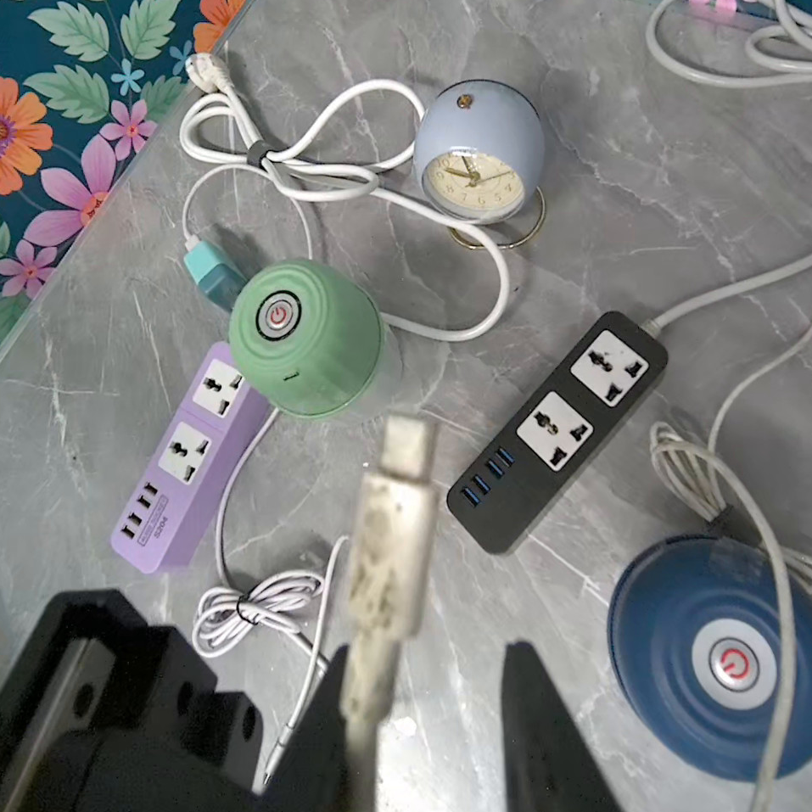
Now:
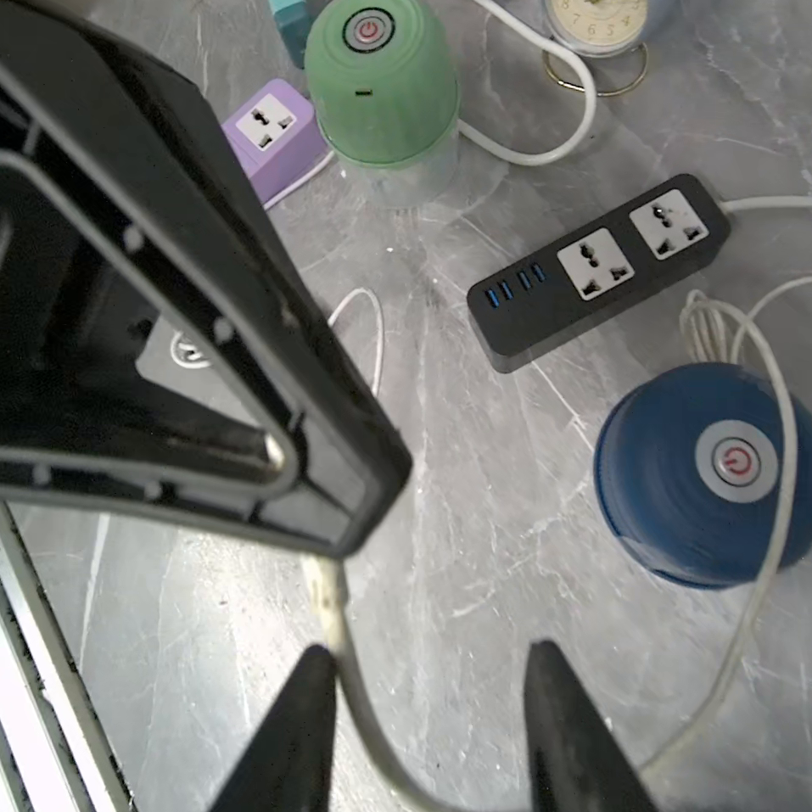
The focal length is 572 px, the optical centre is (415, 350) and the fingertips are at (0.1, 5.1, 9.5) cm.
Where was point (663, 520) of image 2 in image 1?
[682, 732]
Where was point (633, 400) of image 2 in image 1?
[627, 591]
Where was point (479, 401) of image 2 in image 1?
[492, 593]
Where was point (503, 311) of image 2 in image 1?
[485, 506]
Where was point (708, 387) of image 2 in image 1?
[689, 579]
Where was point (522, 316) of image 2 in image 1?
[504, 504]
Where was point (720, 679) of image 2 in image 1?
out of view
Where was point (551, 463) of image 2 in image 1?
[579, 636]
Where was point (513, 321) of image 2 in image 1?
[497, 511]
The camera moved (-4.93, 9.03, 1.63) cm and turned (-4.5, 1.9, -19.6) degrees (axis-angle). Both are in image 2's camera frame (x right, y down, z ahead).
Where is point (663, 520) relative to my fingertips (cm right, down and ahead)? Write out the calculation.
Match in image 1: (682, 732)
Lens distortion: small
Corrected for the turn = (682, 732) rotated by (4.5, -1.9, 19.6) degrees = (520, 726)
Shift in y = 726 - 520 = 206 px
Pixels from centre = 726 - 350 = 376 px
Depth = (focal length * move down - pixels from centre * move ahead) / shift = (572 * 9.03 - 376 * 1.63) / 206 = (5165.16 - 612.88) / 206 = 4552.28 / 206 = 22.1 cm
Right of the camera: about 9.6 cm
Down from the camera: about 6.2 cm
From the fingertips = (right, down, depth) - fingertips = (9.6, 6.2, 22.1) - (0.1, 5.1, 9.5) = (9.5, 1.1, 12.6) cm
If I closed now, would that point be between the fingertips? no
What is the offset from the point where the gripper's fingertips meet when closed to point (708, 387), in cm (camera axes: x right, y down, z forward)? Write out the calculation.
Match in image 1: (689, 579)
Lens distortion: small
Corrected for the turn = (689, 579) rotated by (4.5, -1.9, 19.6) degrees = (577, 598)
Shift in y = 598 - 387 = 211 px
Pixels from centre = 598 - 350 = 248 px
Depth = (focal length * move down - pixels from centre * move ahead) / shift = (572 * 9.03 - 248 * 1.63) / 211 = (5165.16 - 404.24) / 211 = 4760.92 / 211 = 22.6 cm
Right of the camera = (x - centre x) * depth / focal length = (708 - 415) * 22.6 / 572 = 11.6 cm
Down from the camera = (y - centre y) * depth / focal length = (387 - 350) * 22.6 / 572 = 1.5 cm
From the fingertips = (right, down, depth) - fingertips = (11.6, 1.5, 22.6) - (0.1, 5.1, 9.5) = (11.5, -3.6, 13.1) cm
If I closed now, would that point be between the fingertips? no
